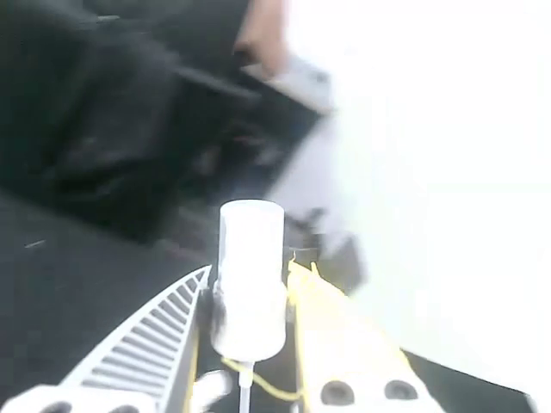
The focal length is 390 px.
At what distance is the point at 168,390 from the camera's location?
78mm

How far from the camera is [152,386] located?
78 mm

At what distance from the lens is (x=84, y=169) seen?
24.97 inches

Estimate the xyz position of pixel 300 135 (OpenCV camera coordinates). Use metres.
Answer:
(0.143, -0.271, 1.601)

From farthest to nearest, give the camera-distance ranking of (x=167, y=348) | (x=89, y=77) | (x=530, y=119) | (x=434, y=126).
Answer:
(x=434, y=126)
(x=530, y=119)
(x=89, y=77)
(x=167, y=348)

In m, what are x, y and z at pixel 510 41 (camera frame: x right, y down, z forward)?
(0.680, -0.444, 1.086)

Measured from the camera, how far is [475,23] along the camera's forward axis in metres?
1.228

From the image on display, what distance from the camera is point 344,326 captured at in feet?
0.311

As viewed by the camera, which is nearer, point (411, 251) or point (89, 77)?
point (89, 77)

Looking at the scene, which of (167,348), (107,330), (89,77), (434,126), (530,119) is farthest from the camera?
(434,126)

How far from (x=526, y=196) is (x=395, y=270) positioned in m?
0.434

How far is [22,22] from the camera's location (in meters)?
0.550

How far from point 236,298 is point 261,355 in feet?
0.066

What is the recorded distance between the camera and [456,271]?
98.6cm

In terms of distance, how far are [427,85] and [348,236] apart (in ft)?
1.992

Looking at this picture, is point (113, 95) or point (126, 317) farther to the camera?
point (113, 95)

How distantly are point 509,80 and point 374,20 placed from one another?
0.762 metres

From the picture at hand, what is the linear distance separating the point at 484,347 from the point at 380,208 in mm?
622

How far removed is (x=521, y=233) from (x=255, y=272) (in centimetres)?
93.6

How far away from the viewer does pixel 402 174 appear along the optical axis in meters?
1.336

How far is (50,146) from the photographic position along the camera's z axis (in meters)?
0.627

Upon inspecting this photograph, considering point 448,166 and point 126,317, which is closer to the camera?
point 126,317

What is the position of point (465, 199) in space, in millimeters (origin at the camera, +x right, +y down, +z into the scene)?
(537, -6, 1054)
